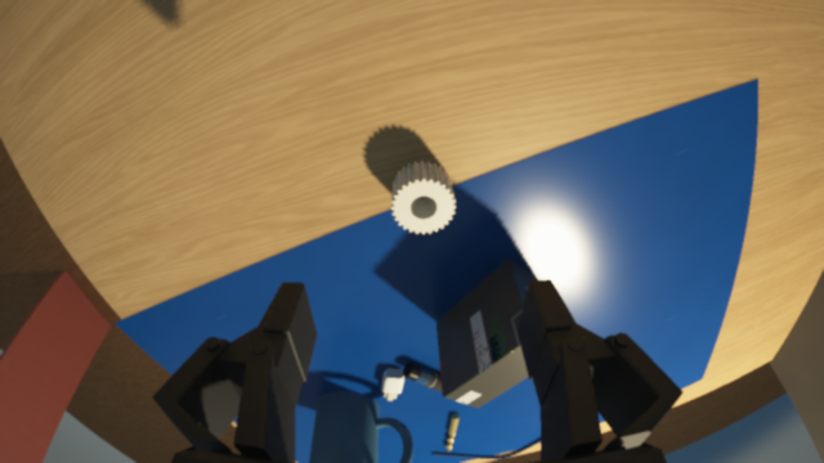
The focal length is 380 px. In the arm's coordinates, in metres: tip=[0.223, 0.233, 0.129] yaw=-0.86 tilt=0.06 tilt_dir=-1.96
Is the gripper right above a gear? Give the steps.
Gear: at (422, 207)
Where the gripper would land: (411, 187)
Error right in the picture ≈ 0.006 m
Error up in the picture ≈ -0.019 m
Picture right, in the arm's axes = (cos(yaw), sin(yaw)) = (cos(-0.86), sin(-0.86)) = (0.652, -0.758)
Picture up, in the arm's axes = (-sin(yaw), cos(yaw)) = (0.758, 0.652)
Move = error right × picture right + error up × picture up = 0.006 × (0.652, -0.758) + (-0.019) × (0.758, 0.652) = (-0.010, -0.017) m
Goal = tip + move = (0.223, 0.233) + (-0.010, -0.017) = (0.213, 0.216) m
Length of the move = √((-0.010)² + (-0.017)²) = 0.01972 m
Lined up (within 0.02 m)? 0.01972 < 0.02, so yes
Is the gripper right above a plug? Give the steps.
Plug: at (392, 383)
Where the gripper would land: (411, 187)
Error right in the picture ≈ -0.021 m
Error up in the picture ≈ -0.200 m
Picture right, in the arm's axes = (cos(yaw), sin(yaw)) = (cos(-0.86), sin(-0.86)) = (0.652, -0.758)
Picture up, in the arm's axes = (-sin(yaw), cos(yaw)) = (0.758, 0.652)
Move = error right × picture right + error up × picture up = -0.021 × (0.652, -0.758) + (-0.200) × (0.758, 0.652) = (-0.165, -0.114) m
Goal = tip + move = (0.223, 0.233) + (-0.165, -0.114) = (0.058, 0.119) m
Length of the move = √((-0.165)² + (-0.114)²) = 0.201 m
Lined up (within 0.02 m)? 0.201 ≥ 0.02, so no
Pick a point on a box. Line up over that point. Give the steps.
Box: at (484, 338)
Where the gripper would land: (411, 187)
Error right in the picture ≈ 0.044 m
Error up in the picture ≈ -0.095 m
Picture right, in the arm's axes = (cos(yaw), sin(yaw)) = (cos(-0.86), sin(-0.86)) = (0.652, -0.758)
Picture up, in the arm's axes = (-sin(yaw), cos(yaw)) = (0.758, 0.652)
Move = error right × picture right + error up × picture up = 0.044 × (0.652, -0.758) + (-0.095) × (0.758, 0.652) = (-0.043, -0.095) m
Goal = tip + move = (0.223, 0.233) + (-0.043, -0.095) = (0.180, 0.138) m
Length of the move = √((-0.043)² + (-0.095)²) = 0.104 m
Lined up before the move (within 0.02 m)? 0.104 ≥ 0.02, so no
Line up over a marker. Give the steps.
Marker: at (422, 376)
Where the gripper would land: (411, 187)
Error right in the picture ≈ 0.007 m
Error up in the picture ≈ -0.188 m
Picture right, in the arm's axes = (cos(yaw), sin(yaw)) = (cos(-0.86), sin(-0.86)) = (0.652, -0.758)
Picture up, in the arm's axes = (-sin(yaw), cos(yaw)) = (0.758, 0.652)
Move = error right × picture right + error up × picture up = 0.007 × (0.652, -0.758) + (-0.188) × (0.758, 0.652) = (-0.138, -0.128) m
Goal = tip + move = (0.223, 0.233) + (-0.138, -0.128) = (0.085, 0.105) m
Length of the move = √((-0.138)² + (-0.128)²) = 0.188 m
Lined up before the move (within 0.02 m)? 0.188 ≥ 0.02, so no
